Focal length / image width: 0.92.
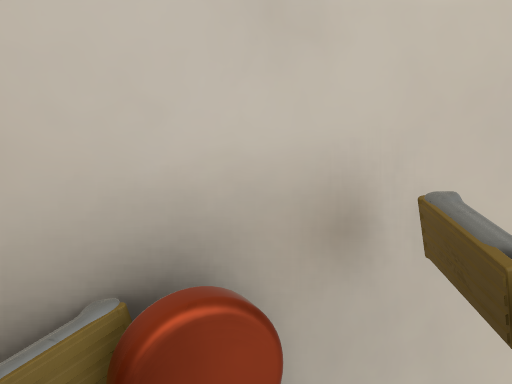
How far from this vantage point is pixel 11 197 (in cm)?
13.3

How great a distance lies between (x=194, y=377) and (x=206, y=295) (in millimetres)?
22

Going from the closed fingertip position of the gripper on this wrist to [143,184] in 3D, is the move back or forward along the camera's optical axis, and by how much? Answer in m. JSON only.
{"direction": "back", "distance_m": 0.020}

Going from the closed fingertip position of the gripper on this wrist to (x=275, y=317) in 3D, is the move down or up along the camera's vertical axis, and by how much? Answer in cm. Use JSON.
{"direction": "down", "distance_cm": 2.0}

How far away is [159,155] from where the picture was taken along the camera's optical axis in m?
0.15

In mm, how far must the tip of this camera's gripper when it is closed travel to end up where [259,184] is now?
31

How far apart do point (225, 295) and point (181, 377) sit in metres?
0.03

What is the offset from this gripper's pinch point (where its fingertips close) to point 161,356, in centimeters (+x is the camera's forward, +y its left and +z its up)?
(-4.6, 2.3, -1.5)

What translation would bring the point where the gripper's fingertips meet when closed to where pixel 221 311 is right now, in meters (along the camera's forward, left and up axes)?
(-0.040, 0.008, -0.005)

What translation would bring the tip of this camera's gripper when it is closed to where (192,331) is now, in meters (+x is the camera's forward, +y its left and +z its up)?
(-0.043, 0.015, -0.009)

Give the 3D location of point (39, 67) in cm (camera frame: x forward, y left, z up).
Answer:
(13.1, 6.0, 3.5)

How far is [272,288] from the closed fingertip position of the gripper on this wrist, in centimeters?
1.5

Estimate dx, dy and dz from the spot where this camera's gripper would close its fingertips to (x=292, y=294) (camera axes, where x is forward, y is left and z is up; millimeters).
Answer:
(14, -16, -12)

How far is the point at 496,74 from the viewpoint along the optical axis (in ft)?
0.71

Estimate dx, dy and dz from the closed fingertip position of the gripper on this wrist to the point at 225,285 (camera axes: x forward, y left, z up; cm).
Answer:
(0.0, 0.9, -0.5)

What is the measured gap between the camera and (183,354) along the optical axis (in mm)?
127

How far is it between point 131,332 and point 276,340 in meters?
0.04

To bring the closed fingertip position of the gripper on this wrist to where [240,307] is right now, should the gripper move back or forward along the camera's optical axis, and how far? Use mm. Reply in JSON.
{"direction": "back", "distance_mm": 36}

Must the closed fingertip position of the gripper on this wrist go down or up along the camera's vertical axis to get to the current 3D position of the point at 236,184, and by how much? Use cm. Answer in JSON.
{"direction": "up", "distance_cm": 3.1}

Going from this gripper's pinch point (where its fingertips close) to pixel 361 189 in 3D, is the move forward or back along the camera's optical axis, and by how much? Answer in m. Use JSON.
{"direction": "forward", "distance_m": 0.021}
